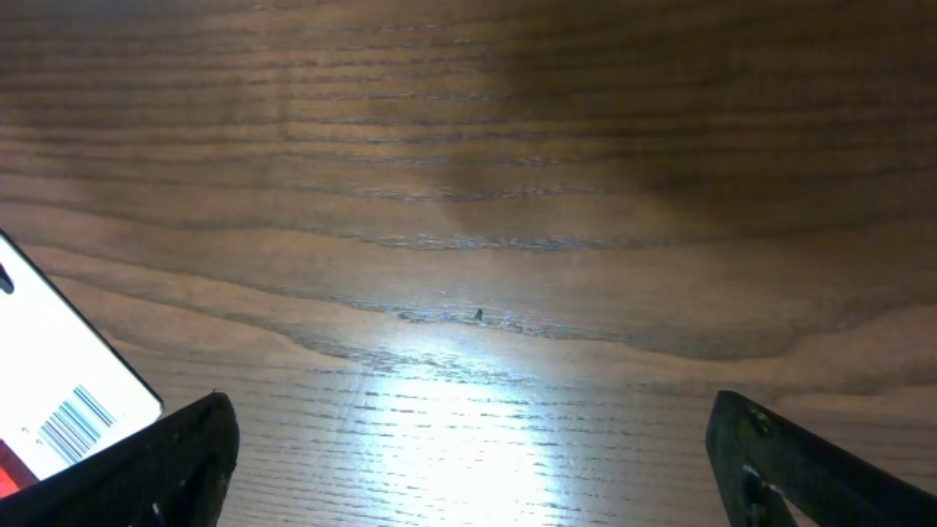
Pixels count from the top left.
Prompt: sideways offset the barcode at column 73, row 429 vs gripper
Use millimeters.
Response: 168 millimeters left

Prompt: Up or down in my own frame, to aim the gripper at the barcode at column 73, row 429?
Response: down

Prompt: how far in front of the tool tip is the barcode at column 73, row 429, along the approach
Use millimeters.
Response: 81 millimeters

